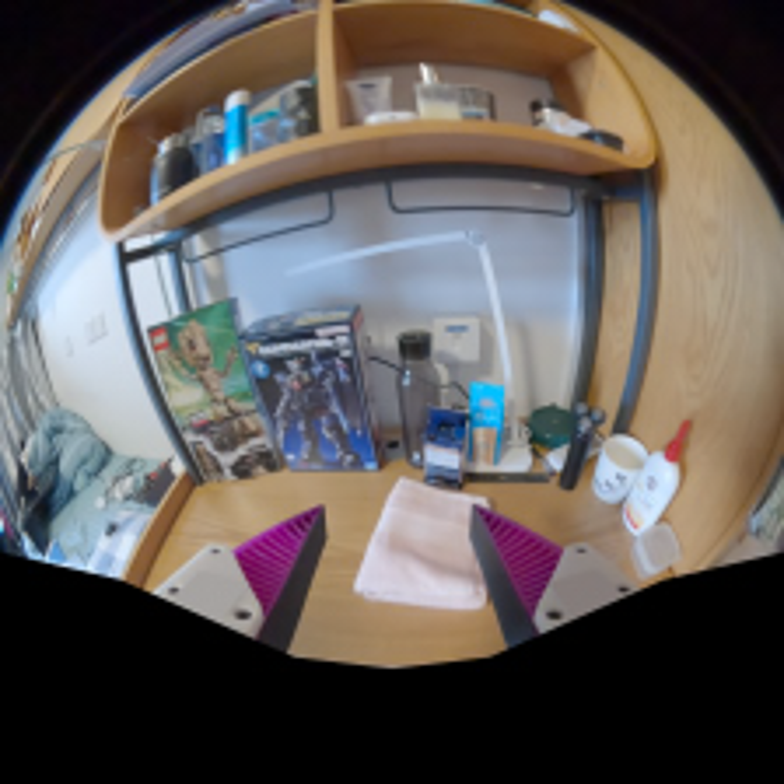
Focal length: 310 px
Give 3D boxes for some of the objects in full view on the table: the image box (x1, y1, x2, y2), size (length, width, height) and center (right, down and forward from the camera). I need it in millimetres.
pink folded towel: [354, 480, 490, 609], [185, 167, 61], [53, 218, 397] mm

